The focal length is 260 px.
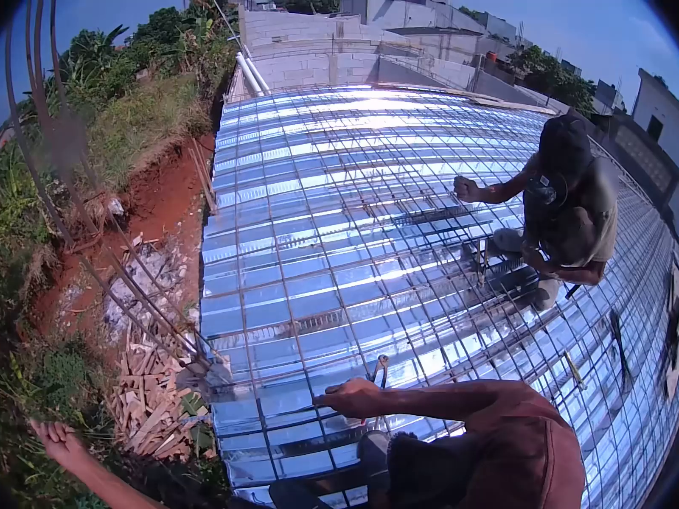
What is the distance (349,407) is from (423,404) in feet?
0.456

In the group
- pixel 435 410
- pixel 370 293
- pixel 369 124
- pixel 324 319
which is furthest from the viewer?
pixel 369 124

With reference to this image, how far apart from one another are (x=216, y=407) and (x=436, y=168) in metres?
1.519

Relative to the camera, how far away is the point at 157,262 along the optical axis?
809.7cm

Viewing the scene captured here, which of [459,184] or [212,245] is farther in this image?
[212,245]

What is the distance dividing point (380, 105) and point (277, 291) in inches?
74.47

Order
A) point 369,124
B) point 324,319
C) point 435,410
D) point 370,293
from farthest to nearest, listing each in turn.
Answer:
point 369,124 → point 370,293 → point 324,319 → point 435,410

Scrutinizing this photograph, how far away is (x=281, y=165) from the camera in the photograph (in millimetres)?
1295

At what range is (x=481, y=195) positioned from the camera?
2.629 feet

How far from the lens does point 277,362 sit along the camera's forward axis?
721mm

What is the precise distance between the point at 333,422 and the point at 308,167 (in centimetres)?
114.6

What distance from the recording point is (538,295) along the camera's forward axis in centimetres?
80.6

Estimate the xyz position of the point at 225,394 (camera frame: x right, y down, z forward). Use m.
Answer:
(-0.336, 0.415, 0.643)

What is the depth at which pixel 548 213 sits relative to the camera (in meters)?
0.720

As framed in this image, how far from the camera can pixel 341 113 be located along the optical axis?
181.8 centimetres

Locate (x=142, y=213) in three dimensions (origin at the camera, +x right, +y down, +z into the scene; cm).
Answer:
(-742.5, -157.8, 774.0)

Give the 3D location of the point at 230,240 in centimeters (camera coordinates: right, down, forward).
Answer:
(-42.5, -5.7, 96.4)

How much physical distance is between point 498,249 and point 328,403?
923 millimetres

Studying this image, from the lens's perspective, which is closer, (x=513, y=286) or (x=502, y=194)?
(x=502, y=194)

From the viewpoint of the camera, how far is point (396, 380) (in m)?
0.656

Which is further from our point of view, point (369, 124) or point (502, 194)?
point (369, 124)

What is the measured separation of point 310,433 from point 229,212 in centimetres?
101.4

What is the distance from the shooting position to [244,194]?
3.854 feet
